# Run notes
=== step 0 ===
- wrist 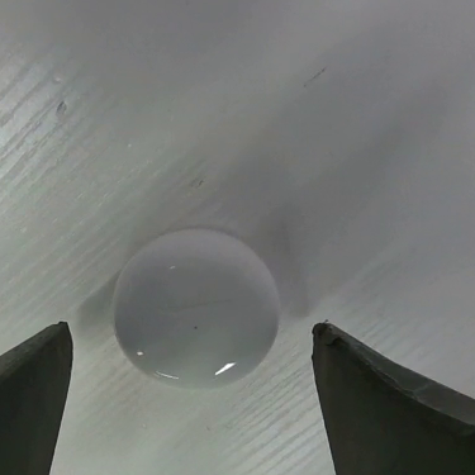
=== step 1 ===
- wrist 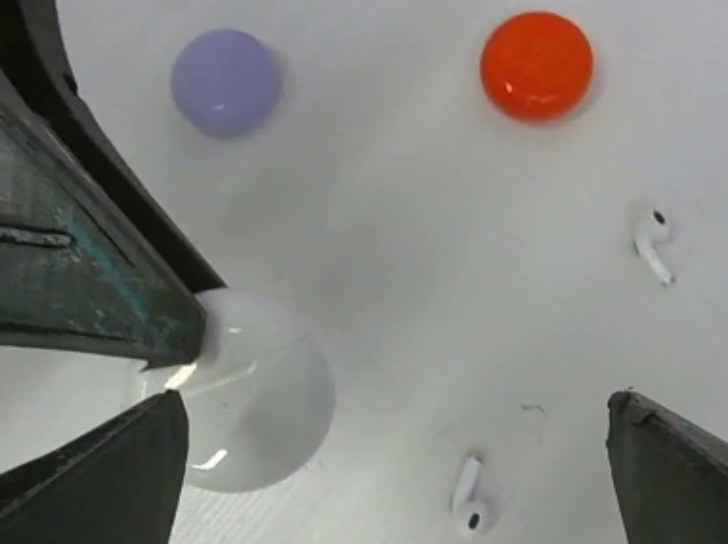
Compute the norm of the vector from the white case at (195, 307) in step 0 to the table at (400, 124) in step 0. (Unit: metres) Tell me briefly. They're about 0.077 m apart.
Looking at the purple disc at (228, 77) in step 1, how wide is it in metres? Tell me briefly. Best guess: 0.052 m.
